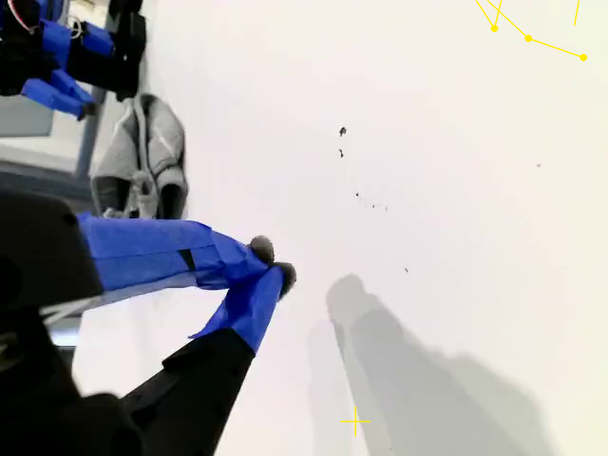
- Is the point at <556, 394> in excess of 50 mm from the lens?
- yep
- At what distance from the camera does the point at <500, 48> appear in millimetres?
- 112 mm
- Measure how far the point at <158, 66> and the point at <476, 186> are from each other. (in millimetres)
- 457 mm
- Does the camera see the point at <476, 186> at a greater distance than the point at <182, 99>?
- nope
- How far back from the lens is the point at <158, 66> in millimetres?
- 481 mm
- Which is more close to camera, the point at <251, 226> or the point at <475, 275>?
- the point at <475, 275>
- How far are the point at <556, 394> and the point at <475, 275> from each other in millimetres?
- 31 mm
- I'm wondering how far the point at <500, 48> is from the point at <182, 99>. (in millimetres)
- 314 mm
